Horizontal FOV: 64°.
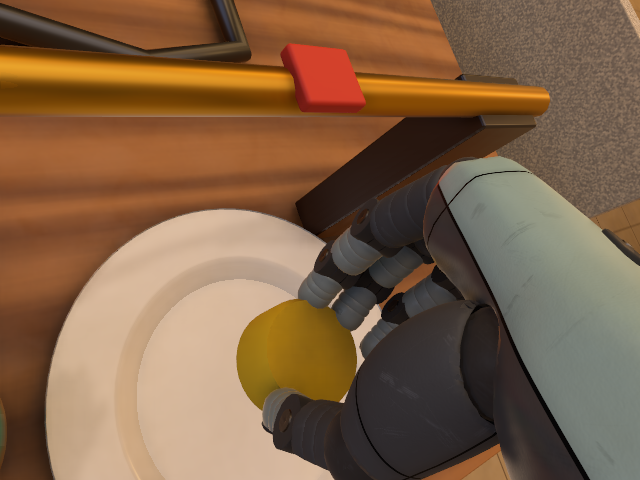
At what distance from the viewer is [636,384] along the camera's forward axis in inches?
2.70

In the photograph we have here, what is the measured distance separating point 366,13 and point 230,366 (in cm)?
44.9

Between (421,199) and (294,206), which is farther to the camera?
(294,206)

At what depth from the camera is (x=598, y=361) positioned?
0.073 meters

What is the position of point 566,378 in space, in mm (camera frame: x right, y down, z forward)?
(36, 20, 75)

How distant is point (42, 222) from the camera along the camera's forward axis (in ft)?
1.062

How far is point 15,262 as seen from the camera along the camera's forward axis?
30.7 cm

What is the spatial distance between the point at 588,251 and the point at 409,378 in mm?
40

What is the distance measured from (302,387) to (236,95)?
0.108 metres

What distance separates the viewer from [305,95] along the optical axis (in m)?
0.199

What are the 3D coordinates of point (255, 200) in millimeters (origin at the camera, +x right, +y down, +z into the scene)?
(-53, -32, 422)

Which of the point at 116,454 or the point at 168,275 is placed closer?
the point at 116,454

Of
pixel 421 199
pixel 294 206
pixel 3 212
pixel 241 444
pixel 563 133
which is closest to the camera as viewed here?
pixel 421 199

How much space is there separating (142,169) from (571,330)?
0.346 metres

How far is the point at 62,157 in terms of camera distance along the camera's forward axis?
0.345 meters

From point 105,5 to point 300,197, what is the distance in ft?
0.710

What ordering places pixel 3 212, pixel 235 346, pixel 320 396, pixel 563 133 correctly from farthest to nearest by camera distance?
pixel 563 133 > pixel 235 346 > pixel 3 212 > pixel 320 396

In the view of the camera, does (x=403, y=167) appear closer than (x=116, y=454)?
No

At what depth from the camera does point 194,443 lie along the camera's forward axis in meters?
0.324

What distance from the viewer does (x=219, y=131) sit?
0.426 meters

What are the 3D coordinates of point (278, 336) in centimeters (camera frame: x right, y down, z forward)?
(-1.5, 3.5, 18.7)

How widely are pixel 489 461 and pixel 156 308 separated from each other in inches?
57.39

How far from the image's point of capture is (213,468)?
0.325 metres
